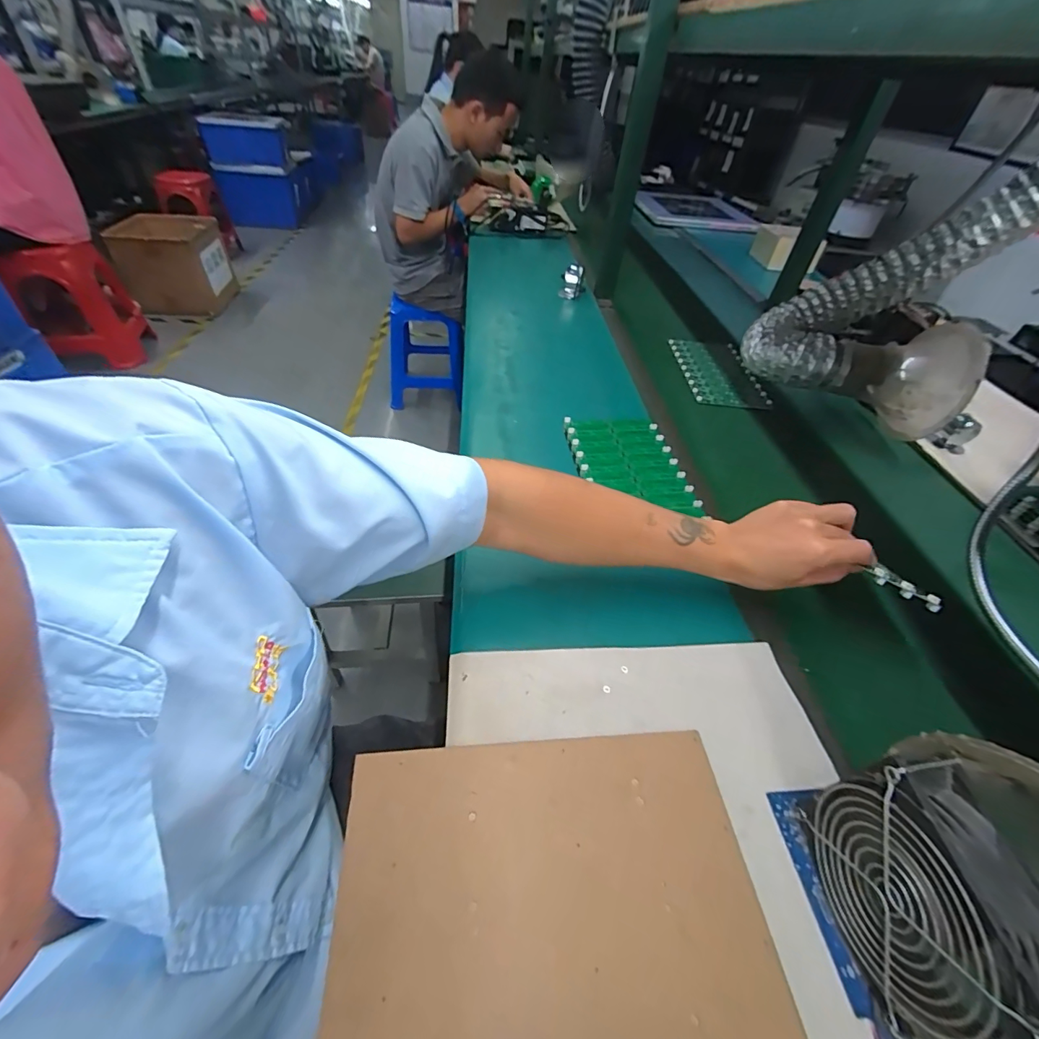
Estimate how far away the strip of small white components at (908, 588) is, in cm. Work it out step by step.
Endpoints: (867, 567), (941, 609)
Physical size ≈ 7.9 cm
Size in the image = √((941 - 867)² + (609 - 567)²) = 85 px
Focal length ≈ 450 px
Distance from the camera = focal length × physical size / size in the image = 450 × 7.9 / 85 = 41.8 cm
